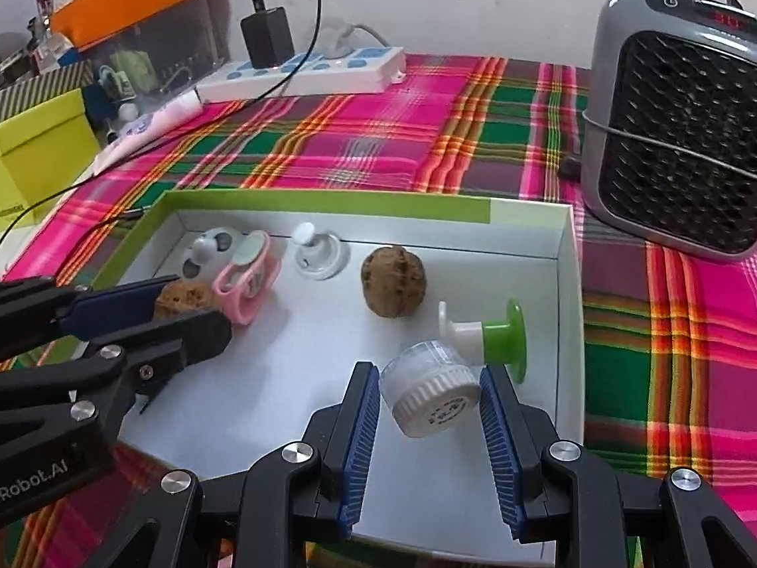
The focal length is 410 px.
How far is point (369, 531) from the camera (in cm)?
12.3
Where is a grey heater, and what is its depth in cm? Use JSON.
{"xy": [702, 107], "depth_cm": 13.7}
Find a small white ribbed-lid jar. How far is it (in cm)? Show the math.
Position in the image: (426, 388)
Edge pixels: (393, 414), (463, 361)
Size in the image = √((463 - 393)² + (414 - 361)²) = 88 px
Real size ≈ 2.4 cm
Distance from the camera = focal length × real size / size in the image = 410 × 2.4 / 88 = 11.2 cm
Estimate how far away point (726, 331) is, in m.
0.159
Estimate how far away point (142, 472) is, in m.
0.135
